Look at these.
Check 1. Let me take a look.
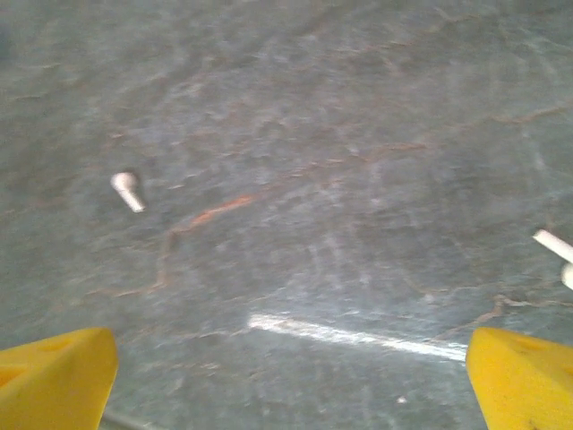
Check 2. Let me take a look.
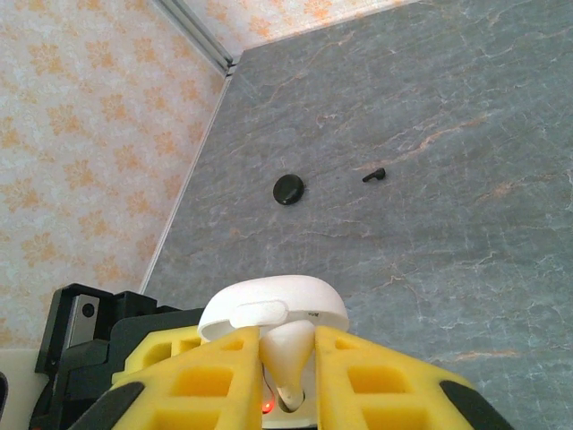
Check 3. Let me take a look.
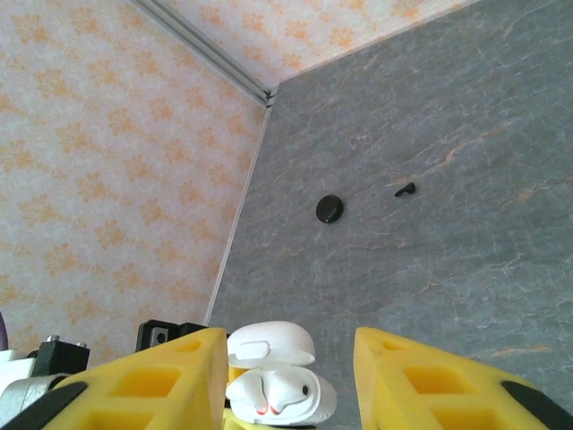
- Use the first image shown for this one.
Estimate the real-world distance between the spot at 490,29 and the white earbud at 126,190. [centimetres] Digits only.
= 25
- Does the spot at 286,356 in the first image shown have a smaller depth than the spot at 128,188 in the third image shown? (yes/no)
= yes
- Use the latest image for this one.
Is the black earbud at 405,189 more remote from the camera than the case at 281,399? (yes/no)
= yes
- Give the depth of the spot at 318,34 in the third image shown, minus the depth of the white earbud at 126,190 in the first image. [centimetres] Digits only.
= 46
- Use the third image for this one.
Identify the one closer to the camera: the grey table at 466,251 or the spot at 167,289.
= grey table at 466,251
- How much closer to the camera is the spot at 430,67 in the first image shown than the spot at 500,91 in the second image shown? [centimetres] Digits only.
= 25
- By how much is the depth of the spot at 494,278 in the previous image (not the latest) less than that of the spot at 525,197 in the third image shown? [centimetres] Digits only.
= 5
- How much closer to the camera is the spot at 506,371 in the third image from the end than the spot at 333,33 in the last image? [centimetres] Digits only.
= 63
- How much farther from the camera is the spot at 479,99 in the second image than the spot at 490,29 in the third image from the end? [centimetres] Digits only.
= 27
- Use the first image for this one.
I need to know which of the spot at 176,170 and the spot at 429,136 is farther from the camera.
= spot at 176,170
